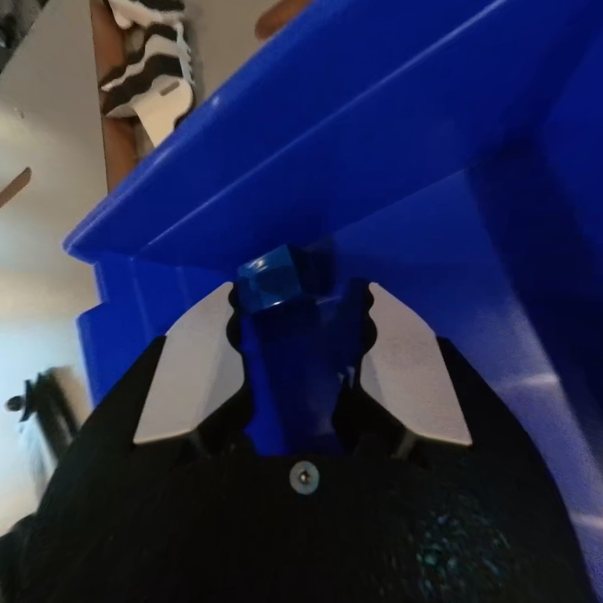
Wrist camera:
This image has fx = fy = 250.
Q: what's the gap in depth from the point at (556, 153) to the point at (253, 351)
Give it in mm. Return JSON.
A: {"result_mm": 68}
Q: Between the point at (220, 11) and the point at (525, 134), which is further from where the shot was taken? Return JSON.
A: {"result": "point at (220, 11)"}
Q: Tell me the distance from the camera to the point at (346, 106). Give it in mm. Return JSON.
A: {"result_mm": 82}
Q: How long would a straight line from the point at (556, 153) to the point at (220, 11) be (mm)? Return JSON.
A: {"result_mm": 267}
